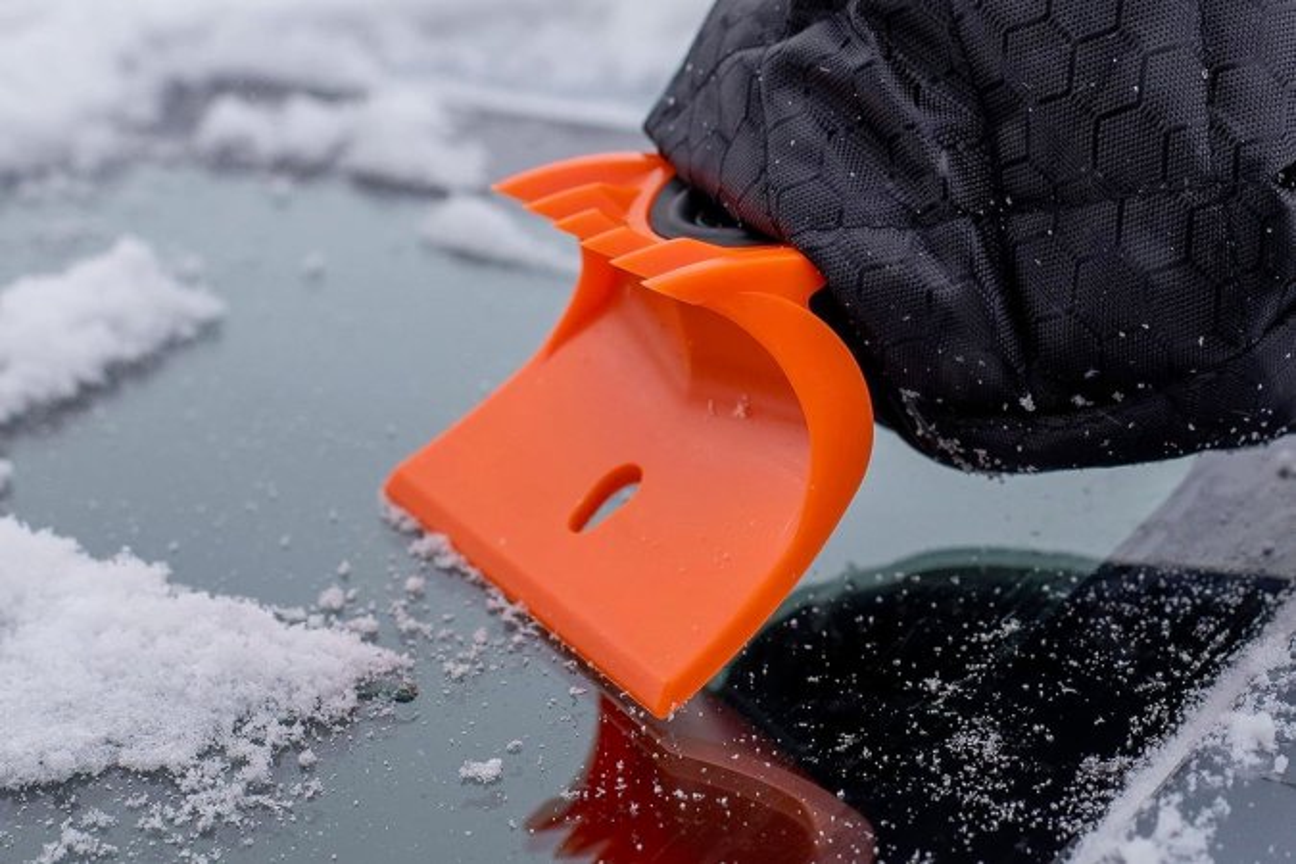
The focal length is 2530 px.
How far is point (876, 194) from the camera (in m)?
0.573
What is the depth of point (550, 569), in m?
0.618
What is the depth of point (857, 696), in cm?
59.2
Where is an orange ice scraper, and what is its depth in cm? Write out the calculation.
Pixel: (655, 434)
Endpoints: (617, 684), (690, 192)
Span in the image = √((690 - 617)² + (684 - 192)²) = 497 px
True span ≈ 12.0 cm
Depth = focal length · true span / span in the image = 2530 · 12.0 / 497 = 61.1 cm
